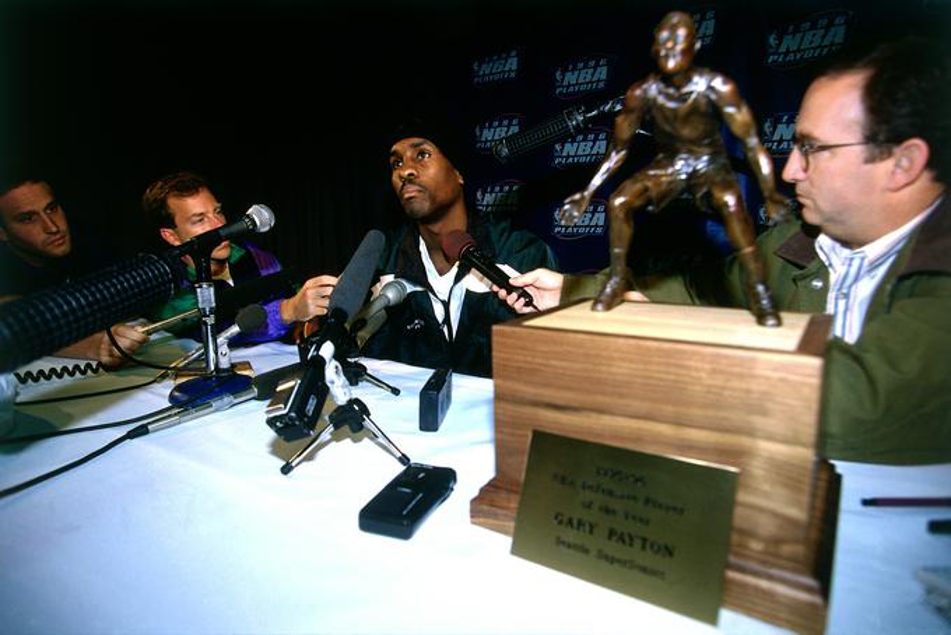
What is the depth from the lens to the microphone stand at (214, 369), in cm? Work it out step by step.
Edges: (191, 253), (235, 395)
Real size across the view ~ 32.4 cm
Apparent size = sqrt((235 - 191)**2 + (395 - 253)**2) = 149 px
Focal length ~ 470 px
Depth = focal length * real size / apparent size = 470 * 32.4 / 149 = 102.2 cm
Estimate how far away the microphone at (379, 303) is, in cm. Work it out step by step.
Edges: (349, 327), (407, 285)
Real size across the view ~ 17.1 cm
Apparent size = sqrt((407 - 349)**2 + (327 - 285)**2) = 72 px
Depth = focal length * real size / apparent size = 470 * 17.1 / 72 = 111.6 cm
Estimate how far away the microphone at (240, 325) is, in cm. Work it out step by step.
Edges: (171, 365), (266, 316)
Real size across the view ~ 24.7 cm
Apparent size = sqrt((266 - 171)**2 + (365 - 316)**2) = 107 px
Depth = focal length * real size / apparent size = 470 * 24.7 / 107 = 108.5 cm
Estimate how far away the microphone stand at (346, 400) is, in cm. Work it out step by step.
Edges: (325, 342), (408, 466)
Real size across the view ~ 22.9 cm
Apparent size = sqrt((408 - 325)**2 + (466 - 342)**2) = 149 px
Depth = focal length * real size / apparent size = 470 * 22.9 / 149 = 72.2 cm
